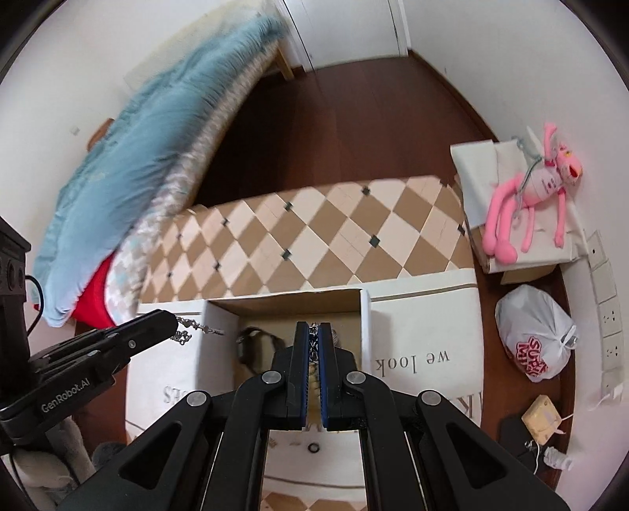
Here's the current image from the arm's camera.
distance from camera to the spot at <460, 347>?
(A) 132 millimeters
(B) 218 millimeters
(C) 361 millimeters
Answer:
B
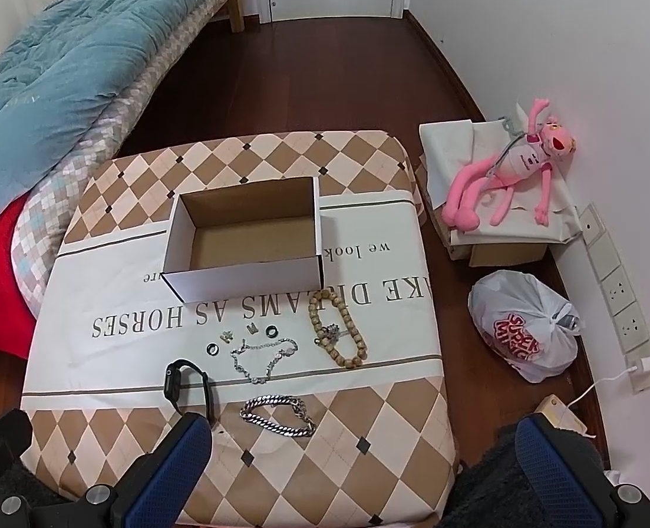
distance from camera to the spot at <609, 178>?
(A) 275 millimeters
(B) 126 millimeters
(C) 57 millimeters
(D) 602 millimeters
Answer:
D
